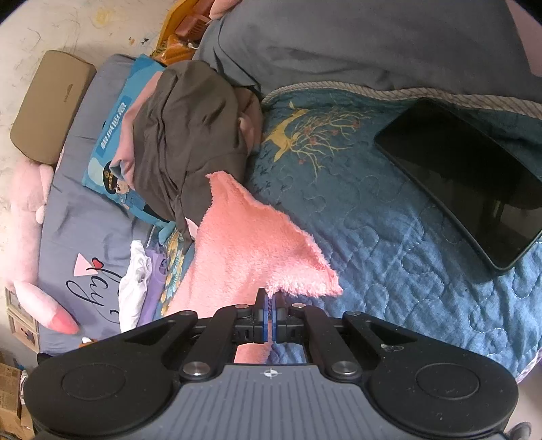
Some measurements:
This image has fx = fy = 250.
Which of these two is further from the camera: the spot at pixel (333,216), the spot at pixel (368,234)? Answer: The spot at pixel (333,216)
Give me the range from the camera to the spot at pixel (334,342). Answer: Approx. 2.7 in
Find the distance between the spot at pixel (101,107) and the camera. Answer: Approx. 22.0 in
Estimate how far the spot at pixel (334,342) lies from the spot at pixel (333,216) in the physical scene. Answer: Approx. 6.7 in
